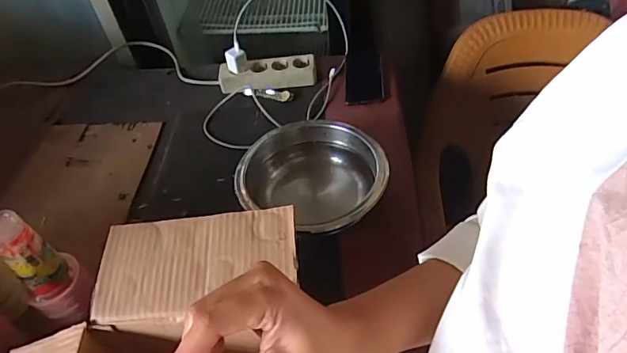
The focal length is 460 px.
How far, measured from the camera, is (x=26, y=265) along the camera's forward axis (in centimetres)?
53.1

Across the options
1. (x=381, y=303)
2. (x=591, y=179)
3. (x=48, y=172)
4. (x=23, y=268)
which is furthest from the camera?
(x=48, y=172)

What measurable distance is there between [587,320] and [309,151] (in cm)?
62.5

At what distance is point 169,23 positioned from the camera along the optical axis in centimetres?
117.4

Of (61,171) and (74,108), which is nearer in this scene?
(61,171)

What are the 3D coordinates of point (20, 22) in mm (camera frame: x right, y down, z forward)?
(-685, -361, 1088)

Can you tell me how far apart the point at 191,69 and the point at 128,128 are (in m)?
0.219

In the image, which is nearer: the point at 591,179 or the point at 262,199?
the point at 591,179

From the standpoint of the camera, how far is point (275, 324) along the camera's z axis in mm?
244

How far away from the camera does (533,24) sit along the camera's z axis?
108.3cm

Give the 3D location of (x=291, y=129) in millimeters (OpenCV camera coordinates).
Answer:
(-36, -78, 771)

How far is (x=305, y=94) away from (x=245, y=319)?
745 mm

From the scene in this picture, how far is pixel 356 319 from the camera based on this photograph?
0.292 m

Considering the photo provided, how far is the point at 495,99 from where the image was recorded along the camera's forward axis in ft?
3.639

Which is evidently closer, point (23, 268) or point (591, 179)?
point (591, 179)

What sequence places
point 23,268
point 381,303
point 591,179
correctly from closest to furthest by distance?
point 591,179
point 381,303
point 23,268

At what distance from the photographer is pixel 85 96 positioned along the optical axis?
0.986 m

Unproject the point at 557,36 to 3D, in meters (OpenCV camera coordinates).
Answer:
(0.573, -0.329, 1.089)

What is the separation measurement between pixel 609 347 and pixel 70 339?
1.638ft

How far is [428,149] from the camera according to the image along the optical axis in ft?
3.685

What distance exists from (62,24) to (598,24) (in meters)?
1.251

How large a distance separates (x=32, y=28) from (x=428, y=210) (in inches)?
40.96

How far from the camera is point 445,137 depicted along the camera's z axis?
1.121 meters
